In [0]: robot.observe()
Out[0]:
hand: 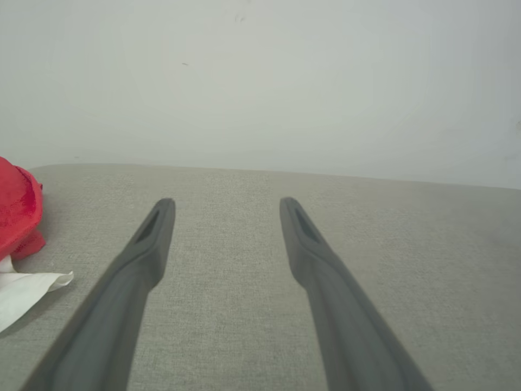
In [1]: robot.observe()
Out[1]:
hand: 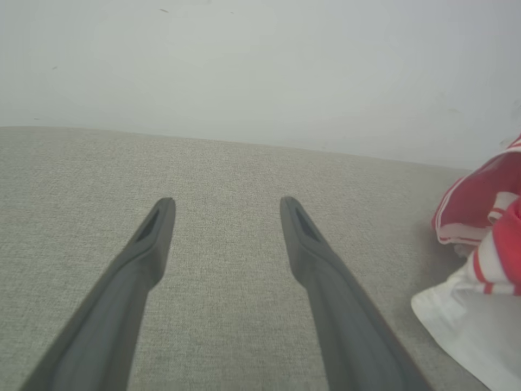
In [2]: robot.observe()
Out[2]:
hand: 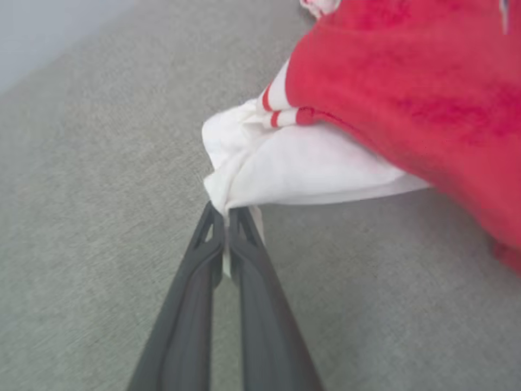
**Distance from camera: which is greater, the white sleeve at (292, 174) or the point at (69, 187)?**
point at (69, 187)

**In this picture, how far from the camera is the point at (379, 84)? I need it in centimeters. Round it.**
9

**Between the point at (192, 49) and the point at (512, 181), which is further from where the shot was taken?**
point at (192, 49)

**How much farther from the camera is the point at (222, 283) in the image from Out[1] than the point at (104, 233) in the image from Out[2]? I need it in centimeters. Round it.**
5

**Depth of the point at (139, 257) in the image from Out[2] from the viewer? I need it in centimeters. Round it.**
15

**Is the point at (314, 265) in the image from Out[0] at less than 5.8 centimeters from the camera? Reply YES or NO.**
NO.

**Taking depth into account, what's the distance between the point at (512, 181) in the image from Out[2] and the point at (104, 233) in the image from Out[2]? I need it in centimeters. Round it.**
19

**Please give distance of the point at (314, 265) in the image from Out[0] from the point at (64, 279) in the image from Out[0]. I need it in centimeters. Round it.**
24

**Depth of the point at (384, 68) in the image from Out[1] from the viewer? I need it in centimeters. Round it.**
54

